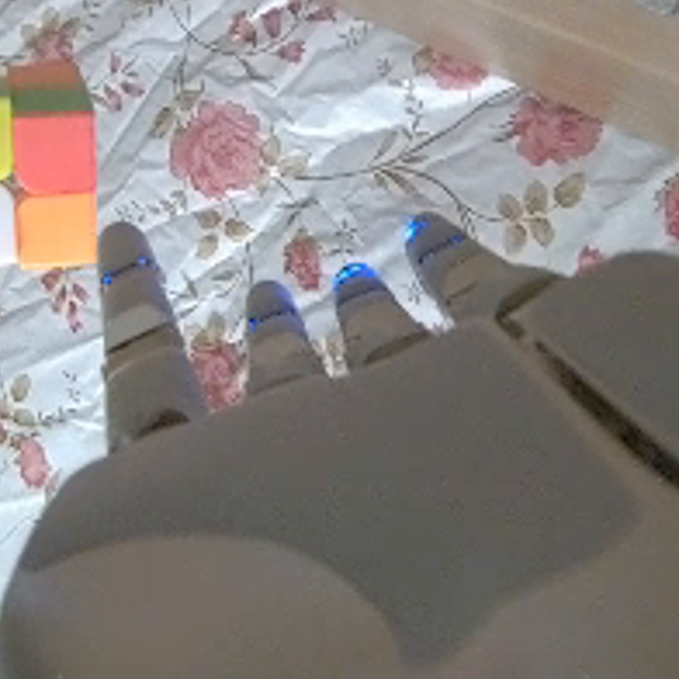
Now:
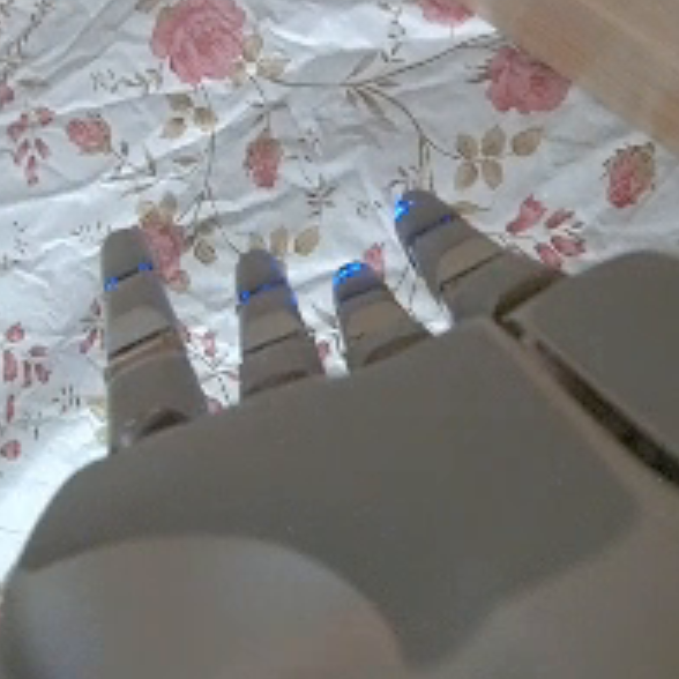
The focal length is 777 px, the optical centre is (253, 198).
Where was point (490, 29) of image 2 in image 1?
[508, 85]
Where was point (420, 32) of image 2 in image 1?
[438, 101]
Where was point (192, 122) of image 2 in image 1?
[224, 236]
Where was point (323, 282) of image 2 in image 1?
hidden
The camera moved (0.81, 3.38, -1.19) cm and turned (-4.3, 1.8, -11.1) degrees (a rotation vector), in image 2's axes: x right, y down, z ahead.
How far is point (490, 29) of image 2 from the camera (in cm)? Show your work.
In image 1: (508, 85)
Lens distortion: small, but non-square pixels can throw off triangulation
Estimated depth: about 60.0 cm
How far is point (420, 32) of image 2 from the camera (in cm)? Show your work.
In image 1: (438, 101)
Lens distortion: small, but non-square pixels can throw off triangulation
Estimated depth: about 61.4 cm
